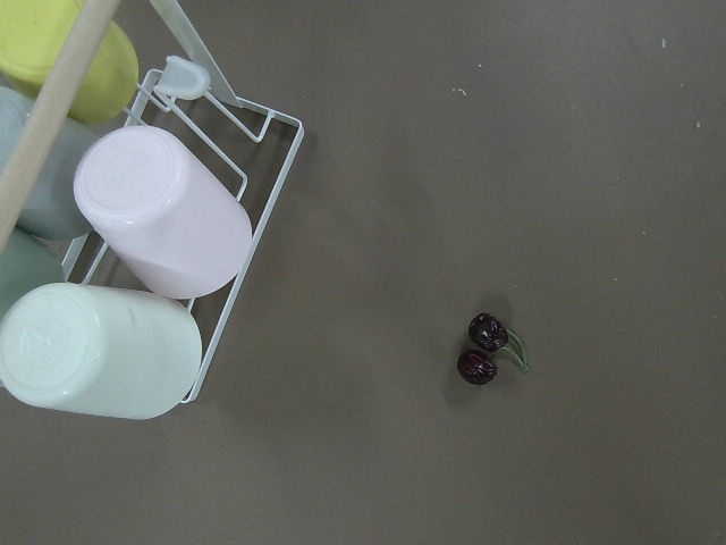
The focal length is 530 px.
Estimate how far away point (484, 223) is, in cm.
40.0
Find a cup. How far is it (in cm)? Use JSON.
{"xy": [150, 198], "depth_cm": 24.3}
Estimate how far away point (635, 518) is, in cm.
36.7
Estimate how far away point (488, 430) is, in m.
0.38
